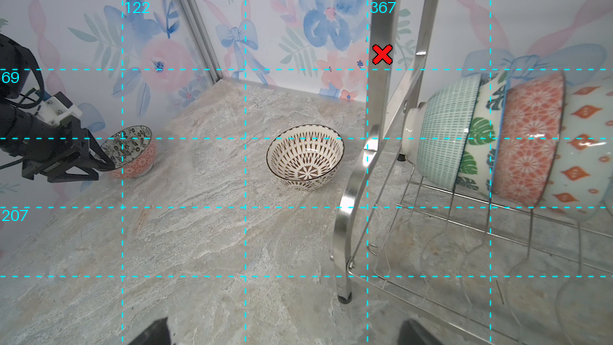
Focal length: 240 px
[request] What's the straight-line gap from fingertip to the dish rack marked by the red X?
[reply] 15.1 cm
